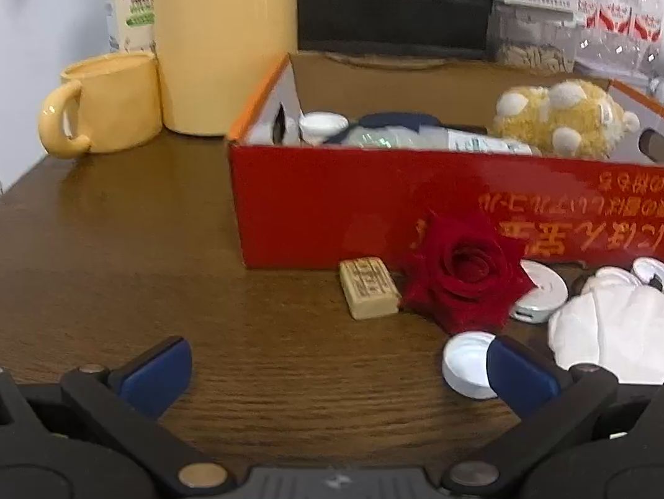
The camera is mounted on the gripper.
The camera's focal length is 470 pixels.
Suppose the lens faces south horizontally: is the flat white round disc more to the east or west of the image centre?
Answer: west
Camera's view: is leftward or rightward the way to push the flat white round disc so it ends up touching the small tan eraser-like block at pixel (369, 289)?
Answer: leftward
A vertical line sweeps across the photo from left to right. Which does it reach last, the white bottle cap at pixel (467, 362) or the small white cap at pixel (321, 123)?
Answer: the white bottle cap
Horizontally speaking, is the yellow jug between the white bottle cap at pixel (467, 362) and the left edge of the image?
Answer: yes
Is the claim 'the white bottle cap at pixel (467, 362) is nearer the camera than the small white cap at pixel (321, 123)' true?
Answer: yes
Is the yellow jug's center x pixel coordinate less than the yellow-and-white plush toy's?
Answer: yes
